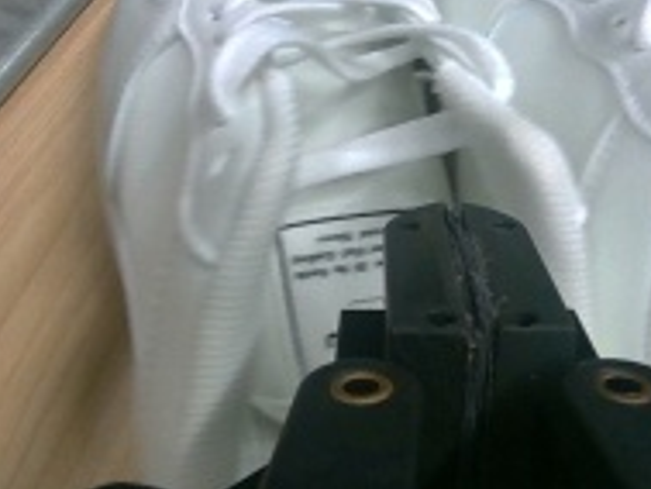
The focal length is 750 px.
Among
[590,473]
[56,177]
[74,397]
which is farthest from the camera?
[56,177]

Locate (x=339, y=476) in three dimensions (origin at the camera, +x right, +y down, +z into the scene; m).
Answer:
(0.001, 0.019, 0.062)

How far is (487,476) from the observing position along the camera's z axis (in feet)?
0.268

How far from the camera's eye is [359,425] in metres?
0.068

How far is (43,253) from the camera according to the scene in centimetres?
22.1

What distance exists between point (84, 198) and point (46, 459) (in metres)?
0.078

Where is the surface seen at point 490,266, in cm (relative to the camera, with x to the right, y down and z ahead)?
(2.1, 0.3, 9.3)

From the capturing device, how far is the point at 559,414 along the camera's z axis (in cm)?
7.2

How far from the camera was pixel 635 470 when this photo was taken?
0.060 m

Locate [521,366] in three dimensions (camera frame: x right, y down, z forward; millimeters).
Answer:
(21, 13, 80)

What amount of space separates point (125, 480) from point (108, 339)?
0.039 metres

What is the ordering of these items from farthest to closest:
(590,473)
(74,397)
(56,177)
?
(56,177), (74,397), (590,473)

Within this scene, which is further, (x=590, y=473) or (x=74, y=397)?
(x=74, y=397)

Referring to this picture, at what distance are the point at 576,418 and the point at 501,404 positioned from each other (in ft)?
0.043

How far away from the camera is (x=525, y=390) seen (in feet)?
0.264

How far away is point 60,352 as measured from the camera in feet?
0.678

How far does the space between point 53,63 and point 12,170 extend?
0.145ft

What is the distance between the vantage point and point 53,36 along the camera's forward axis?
0.844ft

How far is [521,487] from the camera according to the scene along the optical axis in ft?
0.268

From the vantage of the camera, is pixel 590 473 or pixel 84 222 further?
pixel 84 222

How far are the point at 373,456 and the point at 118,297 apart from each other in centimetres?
16.5

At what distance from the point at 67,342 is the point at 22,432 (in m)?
0.026
